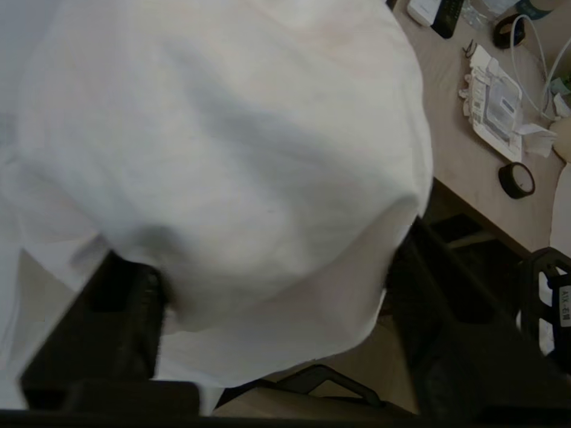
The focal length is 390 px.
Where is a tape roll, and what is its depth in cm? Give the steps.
Position in the image: (516, 180)
Opposite edges: (510, 163), (522, 197)
Apparent span = √((522 − 510)² + (197 − 163)²) = 36 px
True span ≈ 5.4 cm
Distance from the camera = focal length × true span ÷ apparent span = 390 × 5.4 ÷ 36 = 58.5 cm
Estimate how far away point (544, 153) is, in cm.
63.8
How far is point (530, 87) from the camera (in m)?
0.708
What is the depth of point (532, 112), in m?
0.677
